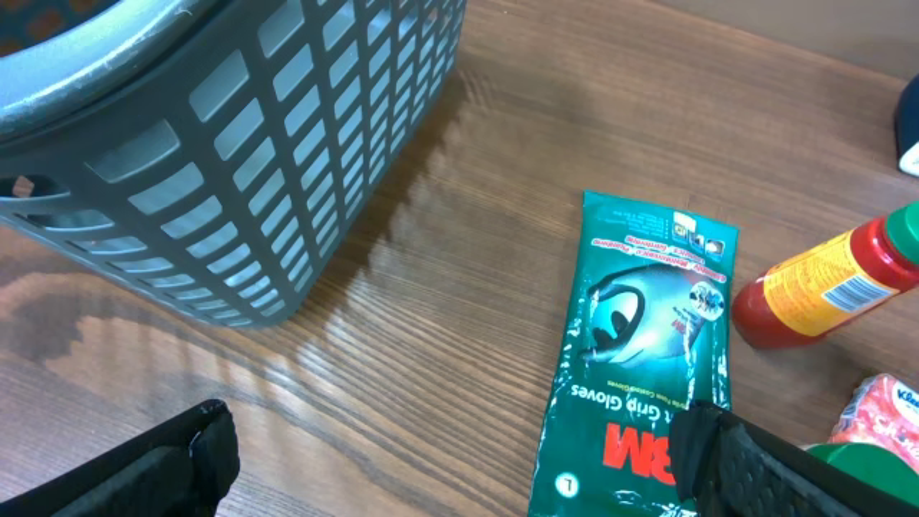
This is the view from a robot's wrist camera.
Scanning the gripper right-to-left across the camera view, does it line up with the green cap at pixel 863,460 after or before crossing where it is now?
before
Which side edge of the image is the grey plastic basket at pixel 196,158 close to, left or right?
left
